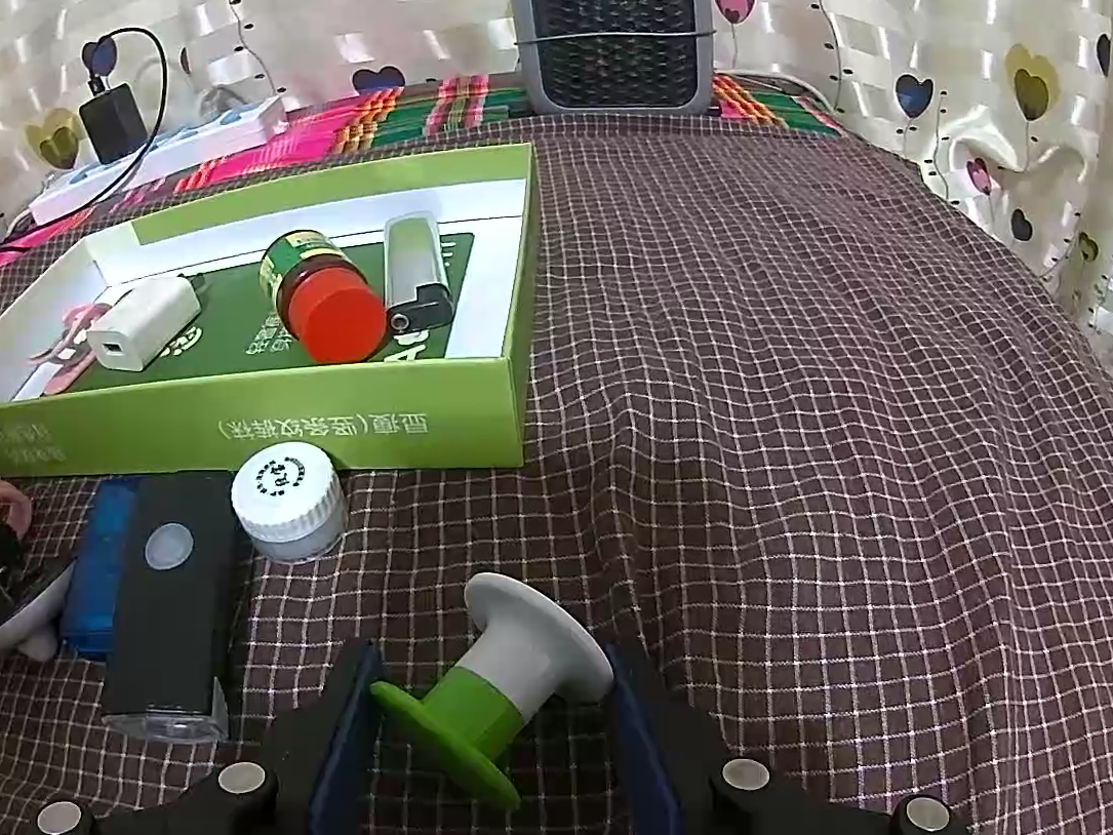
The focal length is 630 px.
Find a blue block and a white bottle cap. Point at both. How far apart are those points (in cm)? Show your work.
Blue block: pixel (100, 567), depth ≈ 14.4 cm
White bottle cap: pixel (289, 501), depth ≈ 14.3 cm
Difference in the image plane ≈ 5.9 cm
Depth difference = 14.4 - 14.3 = 0.1 cm
Distance = √(difference in the image plane² + depth difference²) = √(5.9² + 0.1²) = 5.9 cm
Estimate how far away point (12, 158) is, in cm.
46.3
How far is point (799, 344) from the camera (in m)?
0.182
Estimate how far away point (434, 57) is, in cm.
45.2
